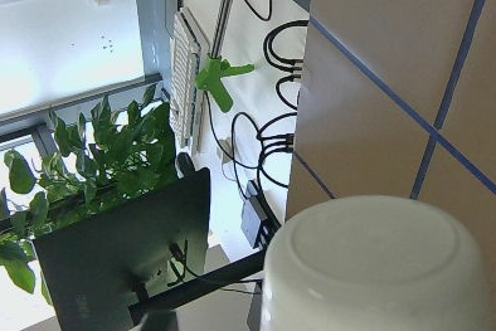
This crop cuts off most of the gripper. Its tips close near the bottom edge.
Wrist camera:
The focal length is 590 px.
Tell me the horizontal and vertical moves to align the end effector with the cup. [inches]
0.0 in right, 0.7 in up.
